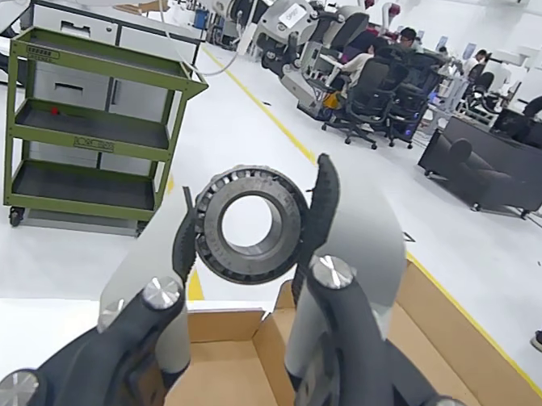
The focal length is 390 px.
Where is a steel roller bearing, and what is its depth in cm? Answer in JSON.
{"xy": [268, 259], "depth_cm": 12.5}
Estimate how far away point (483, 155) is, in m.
3.158
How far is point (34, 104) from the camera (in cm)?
166.3
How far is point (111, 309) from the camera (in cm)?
8.6
